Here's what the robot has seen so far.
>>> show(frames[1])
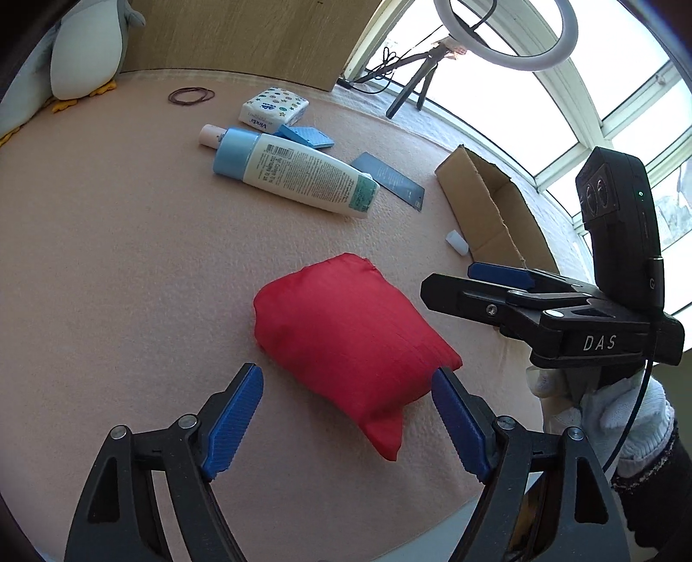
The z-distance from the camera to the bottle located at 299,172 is 0.195 m.
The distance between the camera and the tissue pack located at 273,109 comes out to 0.219 m.
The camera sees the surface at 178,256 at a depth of 0.154 m.
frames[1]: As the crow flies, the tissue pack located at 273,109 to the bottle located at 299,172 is 0.104 m.
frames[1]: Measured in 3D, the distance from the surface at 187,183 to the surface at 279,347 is 0.156 m.
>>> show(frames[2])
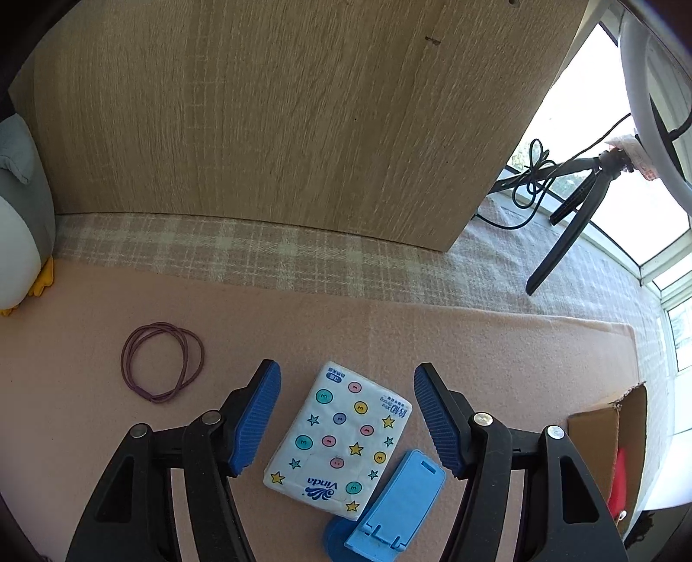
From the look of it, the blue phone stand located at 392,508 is 0.114 m from the camera.
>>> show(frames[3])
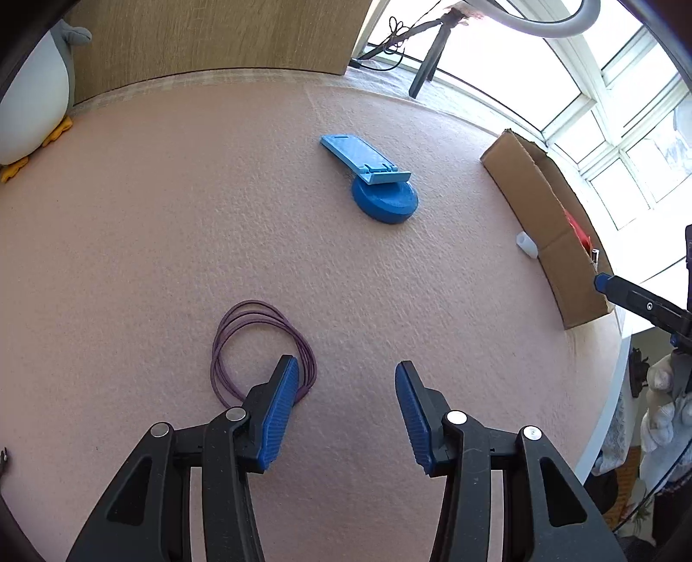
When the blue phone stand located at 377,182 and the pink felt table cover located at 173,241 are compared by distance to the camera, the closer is the pink felt table cover.
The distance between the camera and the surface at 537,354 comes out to 0.197 m.
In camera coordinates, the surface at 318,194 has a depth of 0.170 m.
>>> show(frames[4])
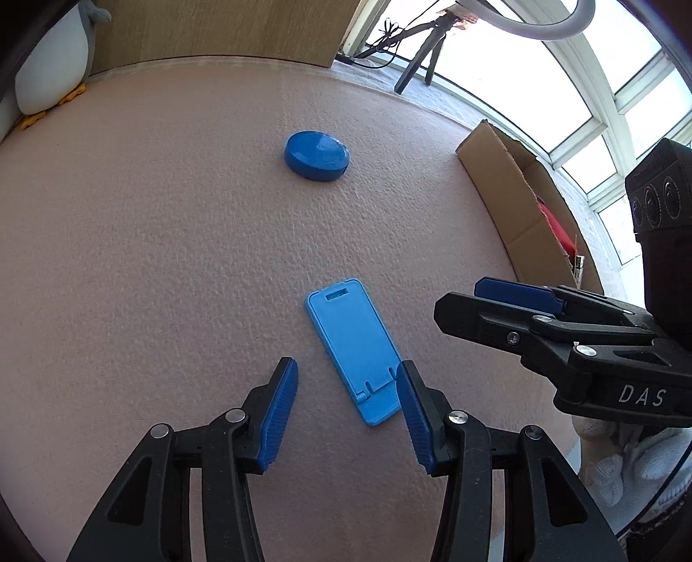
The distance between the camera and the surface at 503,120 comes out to 0.560 m.
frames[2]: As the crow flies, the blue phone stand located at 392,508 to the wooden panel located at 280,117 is 0.231 m.
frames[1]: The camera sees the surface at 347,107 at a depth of 0.341 m.
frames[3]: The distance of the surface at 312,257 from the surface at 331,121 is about 0.155 m.
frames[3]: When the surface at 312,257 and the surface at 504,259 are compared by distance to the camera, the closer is the surface at 312,257.
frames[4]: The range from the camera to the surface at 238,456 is 0.062 m.
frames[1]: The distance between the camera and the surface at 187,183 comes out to 0.176 m.
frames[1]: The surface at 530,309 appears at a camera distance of 0.095 m.
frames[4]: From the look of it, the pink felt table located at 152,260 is 0.116 m from the camera.
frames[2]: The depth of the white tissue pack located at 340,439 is 0.115 m.
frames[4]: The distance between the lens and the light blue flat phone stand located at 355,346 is 0.140 m.
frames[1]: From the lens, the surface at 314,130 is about 0.267 m away.
